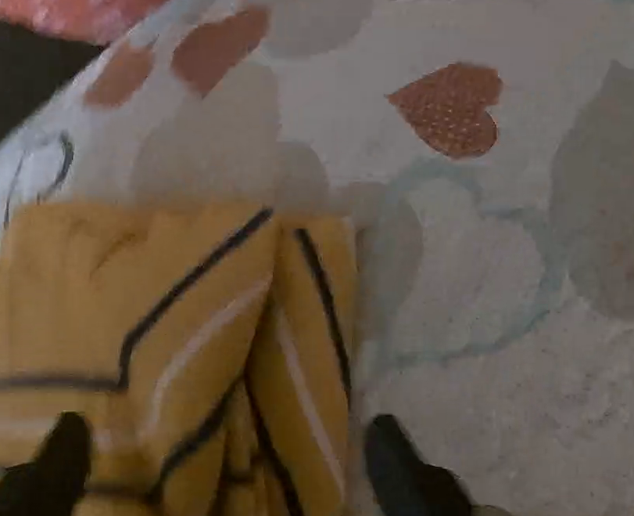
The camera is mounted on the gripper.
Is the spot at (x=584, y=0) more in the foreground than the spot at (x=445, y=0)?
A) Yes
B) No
A) Yes
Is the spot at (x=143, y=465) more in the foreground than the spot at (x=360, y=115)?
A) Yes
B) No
A) Yes
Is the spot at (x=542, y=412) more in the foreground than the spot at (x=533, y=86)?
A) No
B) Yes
B) Yes
